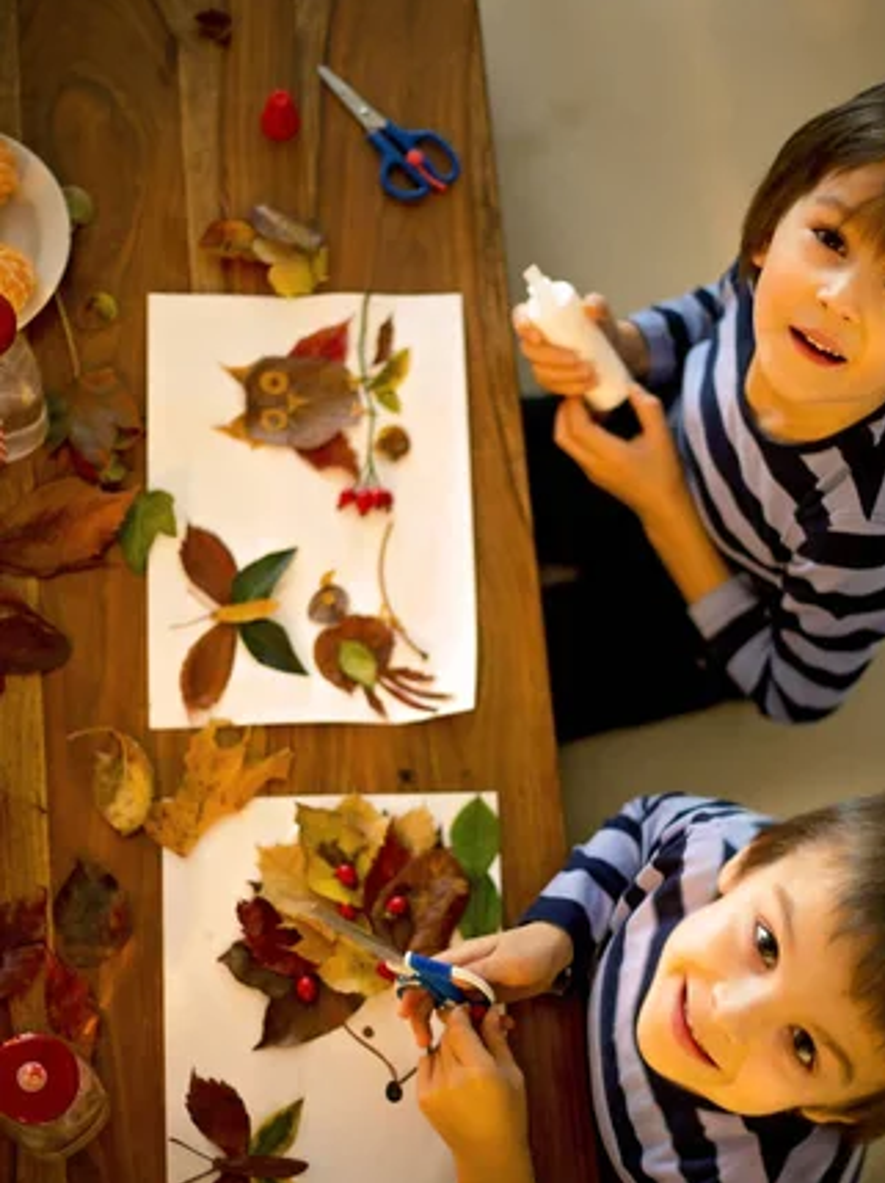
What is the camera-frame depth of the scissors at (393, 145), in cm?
110.4
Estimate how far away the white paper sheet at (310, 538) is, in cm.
103.2
